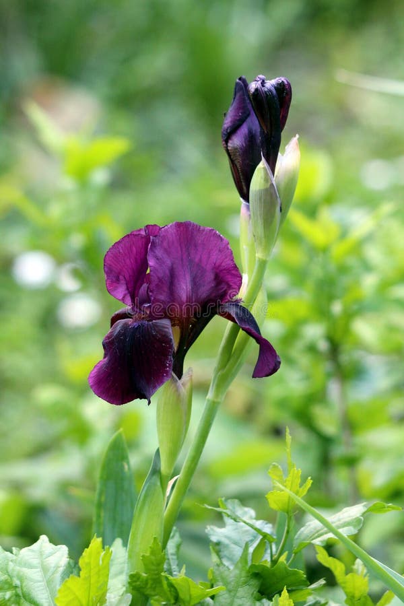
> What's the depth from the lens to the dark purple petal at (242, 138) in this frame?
21.0 inches
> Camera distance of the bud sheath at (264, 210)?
20.4 inches
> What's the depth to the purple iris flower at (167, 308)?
20.3 inches
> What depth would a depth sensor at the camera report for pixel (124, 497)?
23.8 inches
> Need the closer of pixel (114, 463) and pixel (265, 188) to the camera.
Pixel (265, 188)
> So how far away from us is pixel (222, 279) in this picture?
20.3 inches
